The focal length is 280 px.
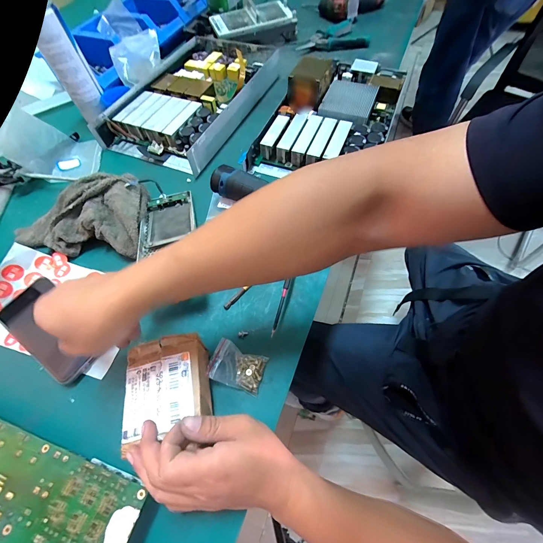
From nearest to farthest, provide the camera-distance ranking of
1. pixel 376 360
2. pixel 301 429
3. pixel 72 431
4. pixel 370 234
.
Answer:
pixel 370 234, pixel 72 431, pixel 376 360, pixel 301 429

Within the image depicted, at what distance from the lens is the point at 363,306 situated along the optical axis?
1.198 metres

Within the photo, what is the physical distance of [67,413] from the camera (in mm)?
326

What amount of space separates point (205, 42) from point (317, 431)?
1.219m

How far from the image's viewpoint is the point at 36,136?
53.7 centimetres

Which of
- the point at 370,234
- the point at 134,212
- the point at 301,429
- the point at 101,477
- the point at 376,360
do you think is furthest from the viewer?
the point at 301,429

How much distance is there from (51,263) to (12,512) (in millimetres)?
309

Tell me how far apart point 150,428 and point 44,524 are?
119mm

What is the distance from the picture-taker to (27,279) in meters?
0.416

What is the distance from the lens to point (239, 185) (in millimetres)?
446

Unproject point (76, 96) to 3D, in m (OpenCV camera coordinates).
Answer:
(-0.411, -0.369, 0.584)

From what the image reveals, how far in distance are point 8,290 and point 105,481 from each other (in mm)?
316

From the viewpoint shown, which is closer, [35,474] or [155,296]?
[155,296]

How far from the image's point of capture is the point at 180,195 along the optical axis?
1.572 feet

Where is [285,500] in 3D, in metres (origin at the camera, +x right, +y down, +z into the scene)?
(0.012, 0.201, 0.244)

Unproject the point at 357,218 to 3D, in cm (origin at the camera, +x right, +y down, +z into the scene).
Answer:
(6.4, -3.9, 20.7)

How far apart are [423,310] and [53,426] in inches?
24.75

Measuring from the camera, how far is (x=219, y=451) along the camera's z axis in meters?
0.234

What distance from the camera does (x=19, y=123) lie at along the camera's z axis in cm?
52.3

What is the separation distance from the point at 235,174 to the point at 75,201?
248 millimetres

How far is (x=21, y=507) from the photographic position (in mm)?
256

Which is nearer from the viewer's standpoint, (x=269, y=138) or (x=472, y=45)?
(x=269, y=138)

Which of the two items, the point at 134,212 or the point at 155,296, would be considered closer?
the point at 155,296
